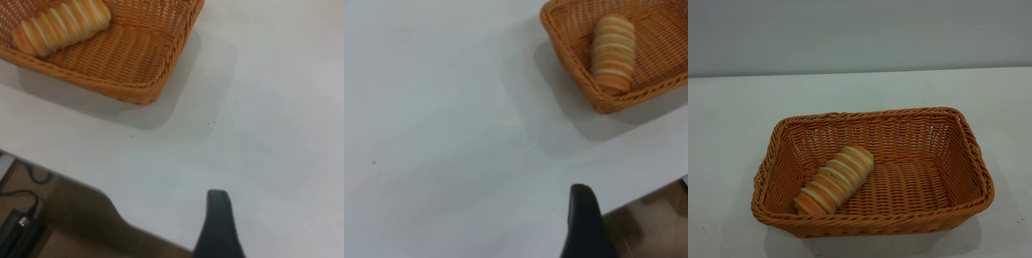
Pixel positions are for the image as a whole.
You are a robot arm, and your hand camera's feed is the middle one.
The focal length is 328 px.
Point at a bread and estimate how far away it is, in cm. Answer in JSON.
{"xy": [614, 53], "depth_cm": 47.8}
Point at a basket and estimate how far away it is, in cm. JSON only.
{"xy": [559, 43], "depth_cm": 46.0}
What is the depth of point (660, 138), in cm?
44.6
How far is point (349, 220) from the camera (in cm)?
41.8
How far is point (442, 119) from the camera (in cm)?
50.1
